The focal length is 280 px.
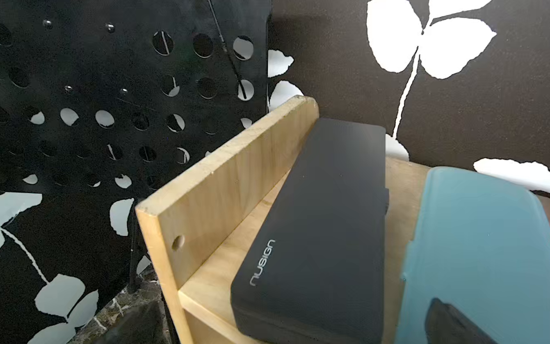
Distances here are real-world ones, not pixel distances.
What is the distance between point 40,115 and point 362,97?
40.7 cm

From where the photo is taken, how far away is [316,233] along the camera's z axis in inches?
5.99

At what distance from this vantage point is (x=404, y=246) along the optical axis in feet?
0.576

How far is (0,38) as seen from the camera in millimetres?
301

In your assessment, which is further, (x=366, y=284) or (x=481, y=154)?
(x=481, y=154)

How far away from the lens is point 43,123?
0.348 meters

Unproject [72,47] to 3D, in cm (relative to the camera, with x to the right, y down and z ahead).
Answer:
(-21.6, -12.5, 30.1)

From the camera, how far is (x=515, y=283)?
13.1 cm

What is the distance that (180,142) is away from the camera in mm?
356

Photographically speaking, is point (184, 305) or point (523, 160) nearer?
point (184, 305)

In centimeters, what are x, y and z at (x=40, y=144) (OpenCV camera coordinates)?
(-29.5, -3.4, 36.5)

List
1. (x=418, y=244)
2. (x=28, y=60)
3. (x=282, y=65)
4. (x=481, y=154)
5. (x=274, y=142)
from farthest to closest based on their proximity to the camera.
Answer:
(x=282, y=65) → (x=481, y=154) → (x=28, y=60) → (x=274, y=142) → (x=418, y=244)

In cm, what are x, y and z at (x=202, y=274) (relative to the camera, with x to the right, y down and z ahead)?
(-4.1, 5.5, 16.5)

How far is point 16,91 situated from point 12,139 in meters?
0.068

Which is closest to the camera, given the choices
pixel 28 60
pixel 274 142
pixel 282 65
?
pixel 274 142

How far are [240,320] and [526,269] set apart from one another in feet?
0.479

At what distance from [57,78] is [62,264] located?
39.2 centimetres

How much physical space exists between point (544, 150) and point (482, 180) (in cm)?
19.2

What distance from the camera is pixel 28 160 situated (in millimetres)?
379

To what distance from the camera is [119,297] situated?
25.20 inches

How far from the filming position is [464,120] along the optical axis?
0.328 metres

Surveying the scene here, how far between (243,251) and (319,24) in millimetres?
304
